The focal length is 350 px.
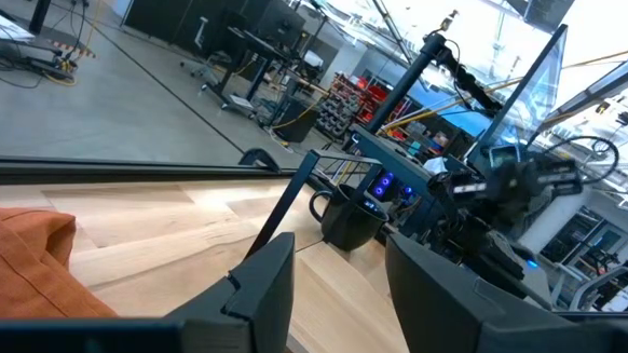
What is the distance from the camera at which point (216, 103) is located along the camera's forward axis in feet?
13.445

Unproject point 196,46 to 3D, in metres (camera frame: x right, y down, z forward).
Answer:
(-1.533, -1.689, 4.583)

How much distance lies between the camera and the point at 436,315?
0.072 m

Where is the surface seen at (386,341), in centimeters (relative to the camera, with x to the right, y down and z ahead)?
(8.7, 19.7, 41.0)

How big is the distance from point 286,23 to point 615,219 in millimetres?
4125

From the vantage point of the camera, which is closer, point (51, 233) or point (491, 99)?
point (51, 233)

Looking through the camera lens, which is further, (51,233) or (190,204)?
(190,204)

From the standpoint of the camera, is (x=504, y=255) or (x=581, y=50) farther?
(x=581, y=50)

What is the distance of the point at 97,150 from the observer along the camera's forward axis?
206.8cm

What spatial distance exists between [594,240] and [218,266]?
14.499ft

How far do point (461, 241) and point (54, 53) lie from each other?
3.106 m

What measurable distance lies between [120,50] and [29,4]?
2.757ft

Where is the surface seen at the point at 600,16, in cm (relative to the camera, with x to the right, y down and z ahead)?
(264.5, -147.3, 327.0)

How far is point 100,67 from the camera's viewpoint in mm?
3272

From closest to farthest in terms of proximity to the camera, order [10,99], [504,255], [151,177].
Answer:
[151,177]
[504,255]
[10,99]

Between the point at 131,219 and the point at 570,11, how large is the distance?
14.302 feet

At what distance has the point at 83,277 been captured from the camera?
0.292 m

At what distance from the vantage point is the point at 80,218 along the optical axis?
0.351m

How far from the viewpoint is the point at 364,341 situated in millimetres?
386

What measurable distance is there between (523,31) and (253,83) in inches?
127.61

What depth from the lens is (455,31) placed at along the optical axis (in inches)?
174.30

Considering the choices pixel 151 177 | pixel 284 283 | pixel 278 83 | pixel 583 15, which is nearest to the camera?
pixel 284 283

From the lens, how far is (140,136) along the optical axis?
2504 mm
